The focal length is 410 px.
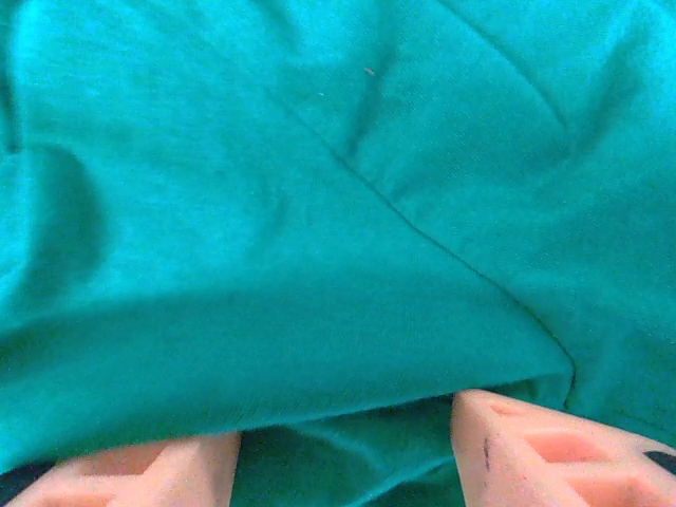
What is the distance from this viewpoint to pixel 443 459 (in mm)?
91

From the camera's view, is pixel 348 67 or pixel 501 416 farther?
pixel 348 67

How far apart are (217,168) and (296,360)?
0.046 meters

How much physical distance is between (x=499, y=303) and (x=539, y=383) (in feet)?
0.065

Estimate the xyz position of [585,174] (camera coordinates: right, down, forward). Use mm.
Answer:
(58, -19, 98)

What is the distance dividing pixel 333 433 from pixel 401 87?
0.080m

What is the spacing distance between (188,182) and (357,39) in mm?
51

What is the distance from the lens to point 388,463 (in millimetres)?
88

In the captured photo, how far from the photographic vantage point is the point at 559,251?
9.5cm

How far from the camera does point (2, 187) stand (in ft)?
0.339

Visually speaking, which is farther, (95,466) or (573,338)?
(573,338)

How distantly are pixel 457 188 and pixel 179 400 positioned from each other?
7.3 cm

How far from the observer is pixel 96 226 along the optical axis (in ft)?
0.342

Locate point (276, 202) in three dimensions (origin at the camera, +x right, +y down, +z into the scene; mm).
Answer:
(-14, -11, 92)

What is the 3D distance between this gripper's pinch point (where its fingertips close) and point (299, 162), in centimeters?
5.7

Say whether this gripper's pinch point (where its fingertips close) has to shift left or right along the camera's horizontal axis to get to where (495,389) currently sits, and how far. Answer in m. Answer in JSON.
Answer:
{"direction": "right", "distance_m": 0.033}

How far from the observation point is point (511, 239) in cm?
9.5

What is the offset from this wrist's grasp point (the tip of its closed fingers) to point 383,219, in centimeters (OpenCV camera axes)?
(0.9, -4.3, 0.2)

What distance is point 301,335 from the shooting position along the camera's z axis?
85 millimetres

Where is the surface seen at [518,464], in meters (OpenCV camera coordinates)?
(0.027, 0.032, 0.061)

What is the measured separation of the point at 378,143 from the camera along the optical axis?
0.312ft

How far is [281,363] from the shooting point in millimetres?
81

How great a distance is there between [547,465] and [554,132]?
0.074 m
